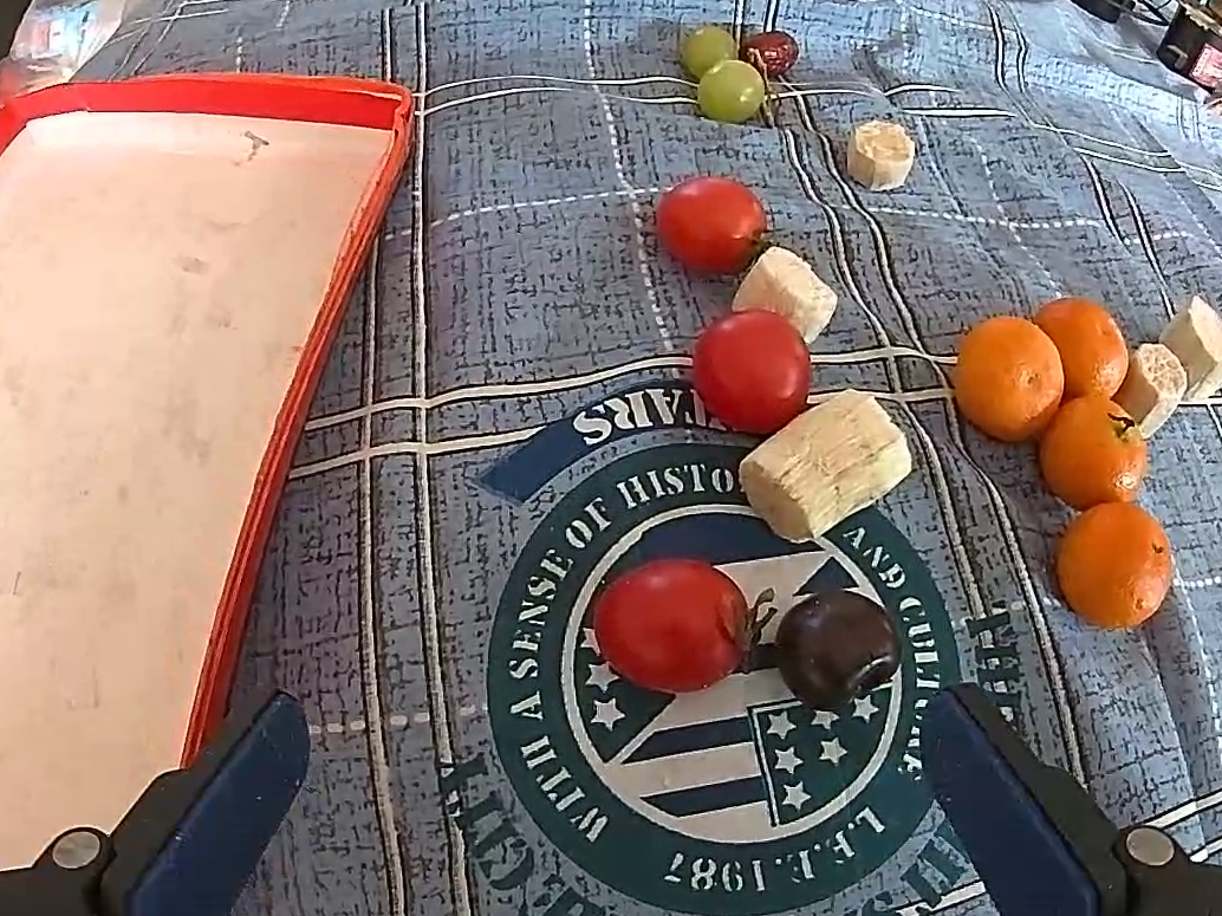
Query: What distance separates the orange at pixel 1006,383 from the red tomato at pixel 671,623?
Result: ~119 millimeters
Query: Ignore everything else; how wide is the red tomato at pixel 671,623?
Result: About 33 millimeters across.
